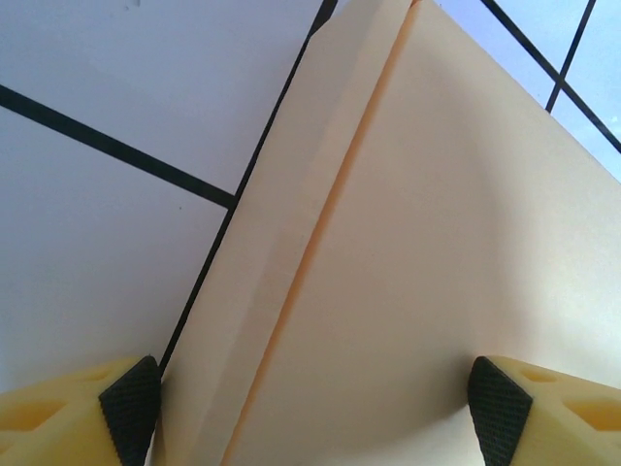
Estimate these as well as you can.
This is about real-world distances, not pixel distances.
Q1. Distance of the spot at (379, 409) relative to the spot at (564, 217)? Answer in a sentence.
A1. Between the spot at (564, 217) and the spot at (379, 409), the distance is 70mm.

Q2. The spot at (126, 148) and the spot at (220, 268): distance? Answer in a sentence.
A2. From the spot at (126, 148) to the spot at (220, 268) it is 36mm.

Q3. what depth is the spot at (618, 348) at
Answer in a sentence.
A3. The camera is separated from the spot at (618, 348) by 122mm.

